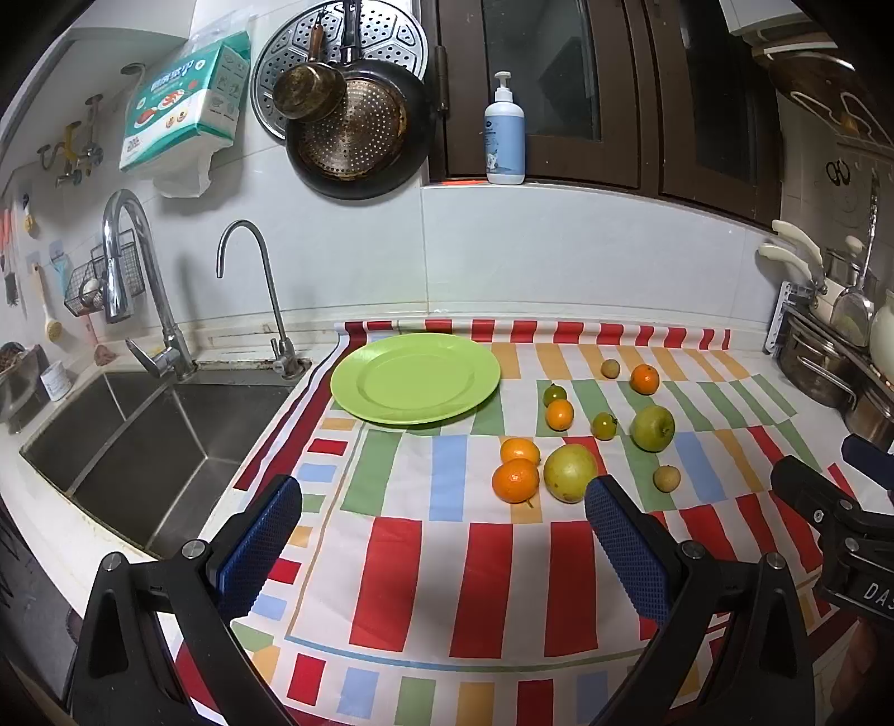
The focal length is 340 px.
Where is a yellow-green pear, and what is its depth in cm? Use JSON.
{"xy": [570, 472], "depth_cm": 26.1}
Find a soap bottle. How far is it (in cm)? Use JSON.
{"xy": [504, 134], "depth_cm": 39.9}
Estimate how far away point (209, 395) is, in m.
0.525
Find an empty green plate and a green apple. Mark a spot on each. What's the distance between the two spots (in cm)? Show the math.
Empty green plate: at (415, 377), depth ≈ 45.9 cm
Green apple: at (652, 428), depth ≈ 30.0 cm
Offset across the image ≈ 25.6 cm
Depth offset = 45.9 − 30.0 = 15.9 cm
Total distance = √(offset across the image² + depth offset²) = √(25.6² + 15.9²) = 30.1 cm
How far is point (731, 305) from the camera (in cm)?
48.0
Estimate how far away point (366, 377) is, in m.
0.461
